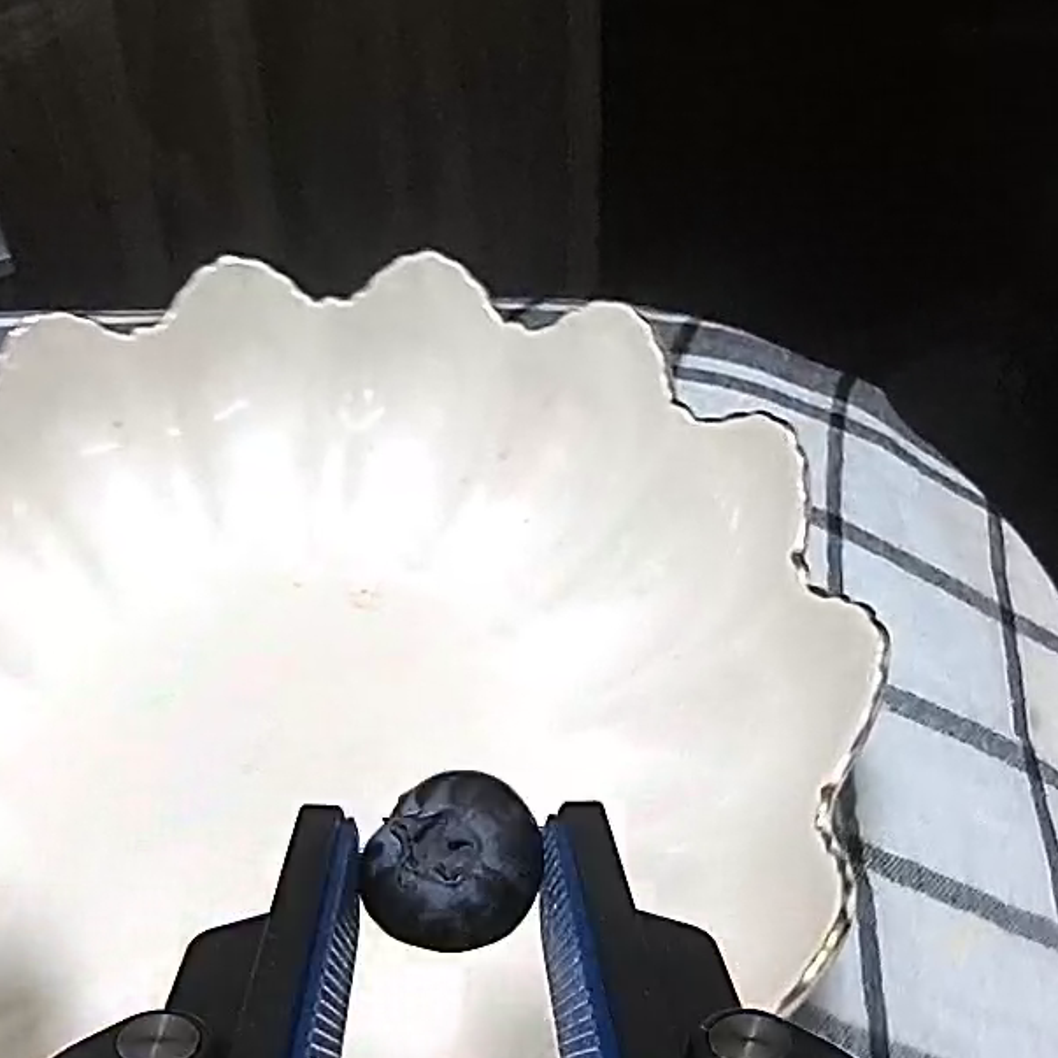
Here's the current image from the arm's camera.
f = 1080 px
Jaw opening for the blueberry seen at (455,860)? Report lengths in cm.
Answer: 2 centimetres
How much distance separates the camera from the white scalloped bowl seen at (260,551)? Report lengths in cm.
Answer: 32 centimetres
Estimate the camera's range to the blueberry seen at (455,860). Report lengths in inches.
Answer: 4 inches
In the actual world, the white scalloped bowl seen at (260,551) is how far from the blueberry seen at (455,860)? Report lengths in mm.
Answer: 220 millimetres
